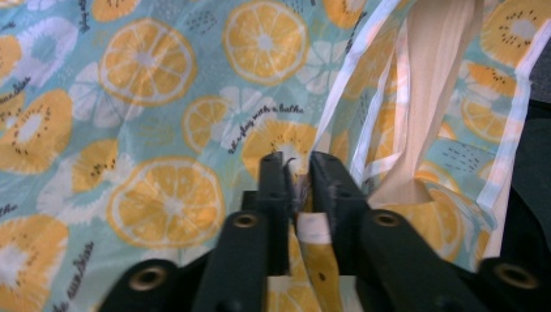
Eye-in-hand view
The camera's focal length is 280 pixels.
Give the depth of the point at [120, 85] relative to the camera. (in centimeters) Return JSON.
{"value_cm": 15.8}

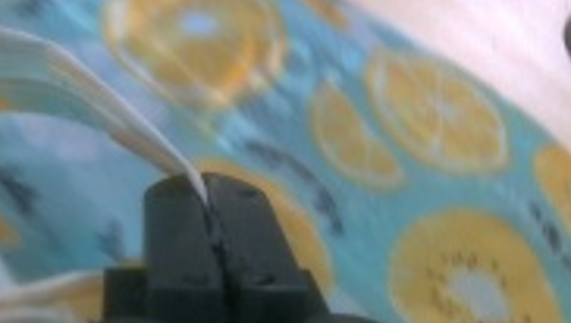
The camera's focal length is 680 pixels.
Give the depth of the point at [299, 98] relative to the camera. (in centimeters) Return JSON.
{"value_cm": 19.7}

